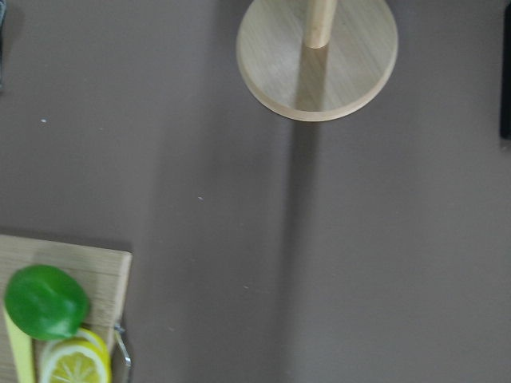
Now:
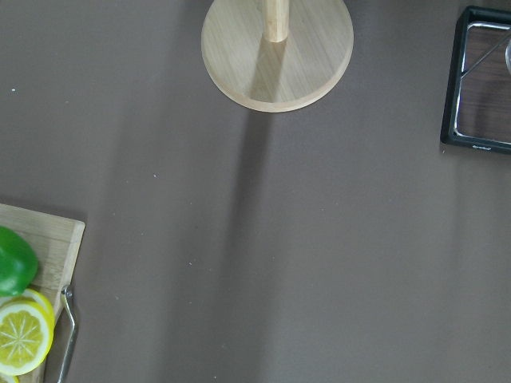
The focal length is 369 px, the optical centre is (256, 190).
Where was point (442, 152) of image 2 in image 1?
[503, 148]
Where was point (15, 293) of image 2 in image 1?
[69, 335]
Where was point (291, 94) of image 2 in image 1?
[338, 101]
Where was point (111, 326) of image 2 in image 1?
[168, 361]
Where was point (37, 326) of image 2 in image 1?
[92, 367]
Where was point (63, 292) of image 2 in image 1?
[115, 328]
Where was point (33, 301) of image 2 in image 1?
[86, 340]
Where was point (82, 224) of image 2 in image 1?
[129, 255]
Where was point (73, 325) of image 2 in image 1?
[129, 361]
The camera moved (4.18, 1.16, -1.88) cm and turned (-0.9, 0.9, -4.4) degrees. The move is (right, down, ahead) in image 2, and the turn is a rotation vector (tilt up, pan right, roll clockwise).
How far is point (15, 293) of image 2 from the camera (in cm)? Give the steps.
Same point in image 1: (69, 335)
Lens distortion: small
Without the rotation = (69, 335) rotated by (0.9, -0.9, 4.4) degrees = (52, 315)
Shift in x = 52 − 15 = 37 px
Pixels from centre = 52 − 256 = -204 px
Depth = (focal length × move right − pixels from centre × move ahead) / shift = (369 × 4.18 − (-204) × (-1.88)) / 37 = (1542.42 − 383.52) / 37 = 1158.9 / 37 = 31.3 cm
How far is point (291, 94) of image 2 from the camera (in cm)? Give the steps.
Same point in image 1: (338, 101)
Lens distortion: small
Without the rotation = (338, 101) rotated by (0.9, -0.9, 4.4) degrees = (339, 102)
Shift in x = 339 − 291 = 48 px
Pixels from centre = 339 − 256 = 83 px
Depth = (focal length × move right − pixels from centre × move ahead) / shift = (369 × 4.18 − 83 × (-1.88)) / 48 = (1542.42 − (-156.04)) / 48 = 1698.46 / 48 = 35.4 cm
